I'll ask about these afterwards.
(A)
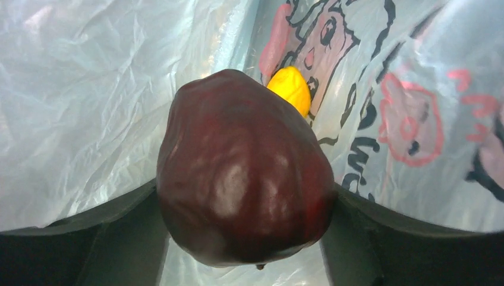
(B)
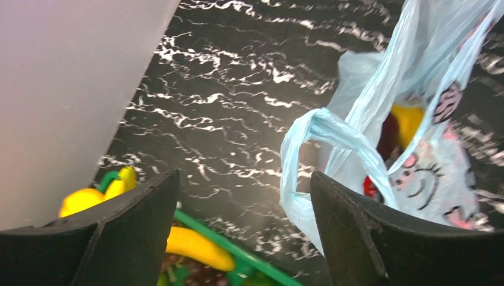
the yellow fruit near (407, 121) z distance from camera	0.387 m
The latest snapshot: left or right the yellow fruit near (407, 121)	right
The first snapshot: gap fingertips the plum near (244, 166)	0.064 m
